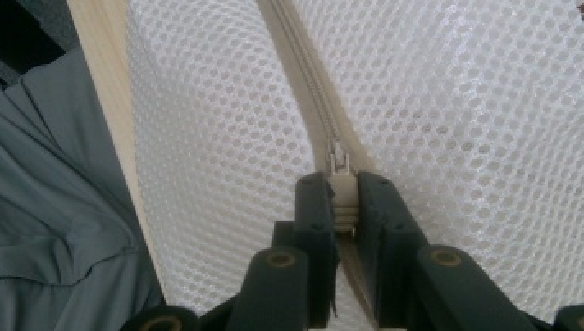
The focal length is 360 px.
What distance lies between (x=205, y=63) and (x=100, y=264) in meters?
0.156

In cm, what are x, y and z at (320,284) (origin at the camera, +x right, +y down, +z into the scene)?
(0.6, 2.5, 7.3)

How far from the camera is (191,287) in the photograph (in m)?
0.130

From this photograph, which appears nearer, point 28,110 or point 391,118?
point 391,118

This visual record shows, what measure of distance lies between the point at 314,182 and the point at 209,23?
7.1cm

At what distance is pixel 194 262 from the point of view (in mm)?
127

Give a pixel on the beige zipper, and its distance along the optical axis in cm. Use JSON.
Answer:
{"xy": [289, 46], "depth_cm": 11.8}

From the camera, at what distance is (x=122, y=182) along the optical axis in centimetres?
24.5

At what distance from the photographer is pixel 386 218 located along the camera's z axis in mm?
76

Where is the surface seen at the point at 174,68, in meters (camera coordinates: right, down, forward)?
(-0.039, -0.033, 0.122)

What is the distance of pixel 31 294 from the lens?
0.211 meters

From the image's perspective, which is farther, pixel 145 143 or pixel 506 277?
pixel 145 143

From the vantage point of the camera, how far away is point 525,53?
3.94 inches

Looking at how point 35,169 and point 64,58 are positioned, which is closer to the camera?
point 35,169

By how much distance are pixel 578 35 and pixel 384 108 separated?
0.074 m

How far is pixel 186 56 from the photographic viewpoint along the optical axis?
0.121m

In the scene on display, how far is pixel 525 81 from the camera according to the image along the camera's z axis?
115 millimetres

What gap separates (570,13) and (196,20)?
0.407 ft
